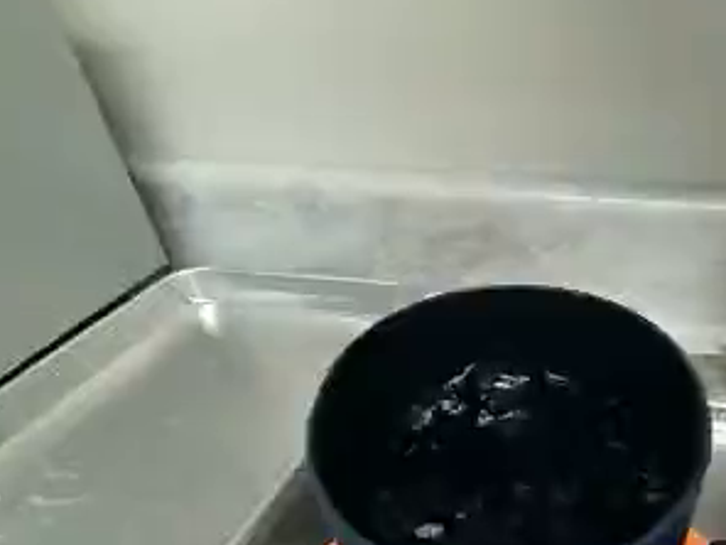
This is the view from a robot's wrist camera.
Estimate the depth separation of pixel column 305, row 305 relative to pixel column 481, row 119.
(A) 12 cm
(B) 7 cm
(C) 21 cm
B
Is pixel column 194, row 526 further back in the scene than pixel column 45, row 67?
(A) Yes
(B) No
B
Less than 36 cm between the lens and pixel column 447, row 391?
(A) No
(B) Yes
B
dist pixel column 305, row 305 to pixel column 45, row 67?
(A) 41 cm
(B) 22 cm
B
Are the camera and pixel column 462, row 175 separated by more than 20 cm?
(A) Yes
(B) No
A
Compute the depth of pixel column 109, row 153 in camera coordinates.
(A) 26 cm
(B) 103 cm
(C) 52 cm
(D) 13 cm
C
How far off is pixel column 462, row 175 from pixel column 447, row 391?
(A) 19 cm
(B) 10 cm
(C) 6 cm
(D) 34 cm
D
